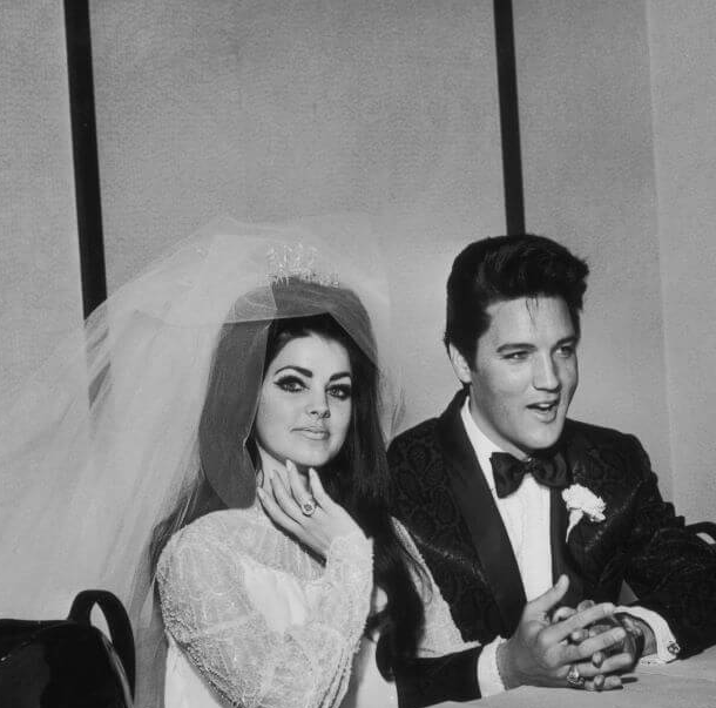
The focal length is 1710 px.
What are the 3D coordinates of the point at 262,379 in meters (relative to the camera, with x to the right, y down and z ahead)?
(-0.18, 0.05, 3.15)

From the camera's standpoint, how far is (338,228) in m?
3.62

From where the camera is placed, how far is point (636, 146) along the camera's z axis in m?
4.40

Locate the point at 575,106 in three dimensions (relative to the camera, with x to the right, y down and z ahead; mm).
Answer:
(539, -613, 4204)

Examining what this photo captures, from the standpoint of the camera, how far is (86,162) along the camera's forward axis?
318 centimetres

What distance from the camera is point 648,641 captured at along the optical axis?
2.66 meters

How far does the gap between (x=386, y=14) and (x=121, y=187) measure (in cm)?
84

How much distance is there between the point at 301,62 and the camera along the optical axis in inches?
141

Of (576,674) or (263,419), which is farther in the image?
(263,419)

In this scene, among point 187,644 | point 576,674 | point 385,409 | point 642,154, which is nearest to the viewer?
point 576,674

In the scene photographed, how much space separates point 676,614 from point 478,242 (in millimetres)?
1375

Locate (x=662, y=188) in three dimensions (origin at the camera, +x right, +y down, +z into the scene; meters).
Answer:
(0.80, -0.43, 4.45)

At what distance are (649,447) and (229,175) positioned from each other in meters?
1.55

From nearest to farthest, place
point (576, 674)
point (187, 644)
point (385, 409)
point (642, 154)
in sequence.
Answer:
1. point (576, 674)
2. point (187, 644)
3. point (385, 409)
4. point (642, 154)

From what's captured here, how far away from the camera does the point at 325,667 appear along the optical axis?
2.93 meters

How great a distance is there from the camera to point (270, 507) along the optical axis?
3070 mm

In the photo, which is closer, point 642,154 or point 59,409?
point 59,409

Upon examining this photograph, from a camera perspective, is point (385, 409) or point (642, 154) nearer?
point (385, 409)

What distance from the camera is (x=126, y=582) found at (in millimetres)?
3144

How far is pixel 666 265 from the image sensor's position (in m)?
4.47

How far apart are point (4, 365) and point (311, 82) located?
95 cm

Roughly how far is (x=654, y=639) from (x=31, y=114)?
1.44 metres

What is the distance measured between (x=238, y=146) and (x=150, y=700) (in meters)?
1.10
